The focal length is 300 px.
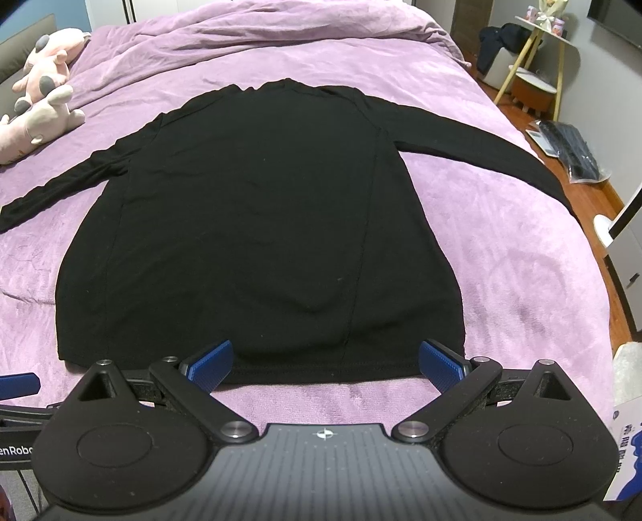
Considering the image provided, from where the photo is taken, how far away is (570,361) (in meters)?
0.215

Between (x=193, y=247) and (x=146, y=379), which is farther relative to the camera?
(x=193, y=247)

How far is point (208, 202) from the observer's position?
0.329 m

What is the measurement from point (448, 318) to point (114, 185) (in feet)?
1.582

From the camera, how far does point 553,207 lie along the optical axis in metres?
0.322

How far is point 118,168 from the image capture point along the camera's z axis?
1.257 feet

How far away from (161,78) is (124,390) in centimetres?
95.0

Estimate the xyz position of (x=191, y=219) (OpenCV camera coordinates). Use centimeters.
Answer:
(-15.1, -5.9, 31.4)

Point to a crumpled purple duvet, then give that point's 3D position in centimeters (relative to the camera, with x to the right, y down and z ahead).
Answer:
(261, 36), at (-19.4, -73.2, 70.1)

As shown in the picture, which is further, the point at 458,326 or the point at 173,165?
the point at 173,165

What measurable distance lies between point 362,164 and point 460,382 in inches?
12.85

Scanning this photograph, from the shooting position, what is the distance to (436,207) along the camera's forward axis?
315mm

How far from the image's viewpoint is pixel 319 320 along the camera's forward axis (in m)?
0.247

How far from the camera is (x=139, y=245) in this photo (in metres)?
0.296

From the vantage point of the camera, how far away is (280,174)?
1.148 feet

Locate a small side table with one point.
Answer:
[539, 32]

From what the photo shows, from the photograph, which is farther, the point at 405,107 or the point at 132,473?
the point at 405,107

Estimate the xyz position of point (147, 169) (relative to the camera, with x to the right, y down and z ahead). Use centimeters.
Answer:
(-26.7, -15.4, 37.6)

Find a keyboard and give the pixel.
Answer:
[569, 148]

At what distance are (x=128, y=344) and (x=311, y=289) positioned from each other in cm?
19.1
